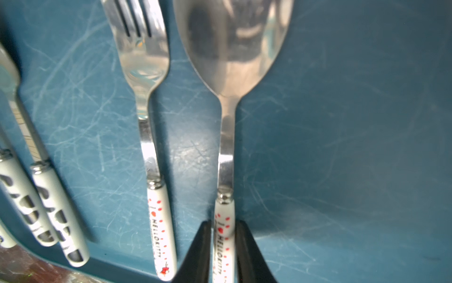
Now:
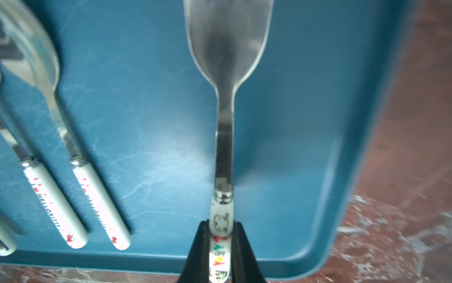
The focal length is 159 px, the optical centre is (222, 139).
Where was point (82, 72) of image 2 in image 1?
[291, 83]
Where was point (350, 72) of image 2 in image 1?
out of view
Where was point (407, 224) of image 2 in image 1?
out of view
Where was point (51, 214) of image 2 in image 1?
[156, 242]
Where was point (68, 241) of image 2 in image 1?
[161, 273]
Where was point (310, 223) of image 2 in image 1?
out of view
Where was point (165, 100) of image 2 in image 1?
[401, 142]
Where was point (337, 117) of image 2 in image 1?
out of view
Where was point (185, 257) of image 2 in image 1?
out of view
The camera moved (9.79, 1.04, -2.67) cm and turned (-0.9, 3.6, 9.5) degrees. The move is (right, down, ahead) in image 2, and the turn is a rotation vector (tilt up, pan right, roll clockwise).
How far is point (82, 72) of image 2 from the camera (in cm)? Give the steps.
Match in image 1: (291, 83)
Lens distortion: small
Without the rotation = (291, 83) rotated by (0.9, -3.6, -9.5) degrees = (270, 72)
Parallax in x = 270 - 82 = 188 px
Pixels from centre = 270 - 222 = 48 px
Depth = (focal length * move right - pixels from centre * move ahead) / parallax = (159 * 9.79 - 48 * (-2.67)) / 188 = (1556.61 - (-128.16)) / 188 = 1684.77 / 188 = 9.0 cm
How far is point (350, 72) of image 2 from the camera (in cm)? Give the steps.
Match in image 1: out of view, so can't triangulate
Depth ~ 8.2 cm
